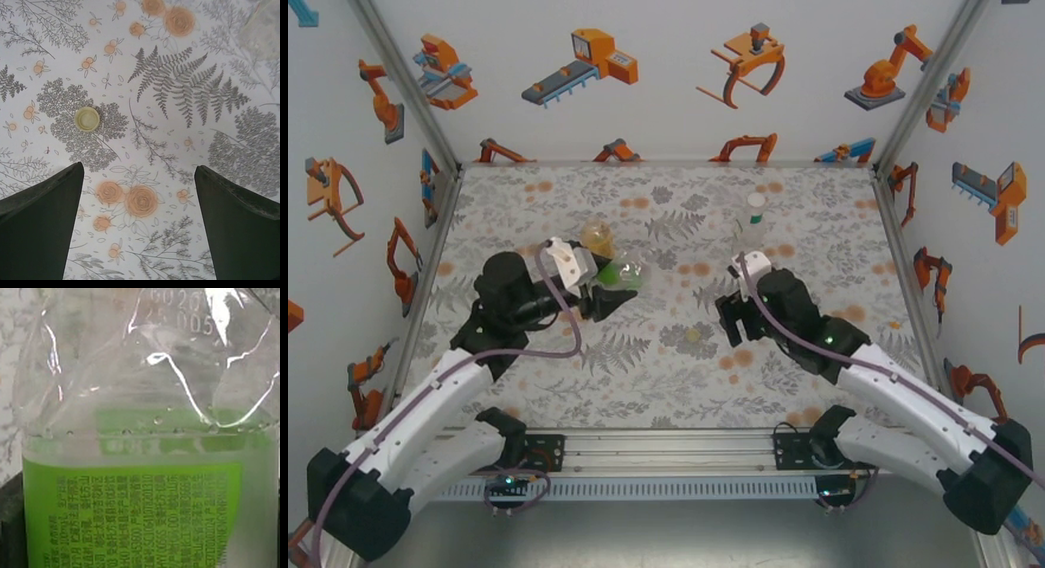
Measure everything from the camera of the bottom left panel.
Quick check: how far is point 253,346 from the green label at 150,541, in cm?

4.1

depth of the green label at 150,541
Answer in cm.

9.5

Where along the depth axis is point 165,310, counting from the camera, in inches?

3.8

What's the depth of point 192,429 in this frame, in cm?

9.3

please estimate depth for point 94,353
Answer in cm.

9.6

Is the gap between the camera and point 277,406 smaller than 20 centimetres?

yes

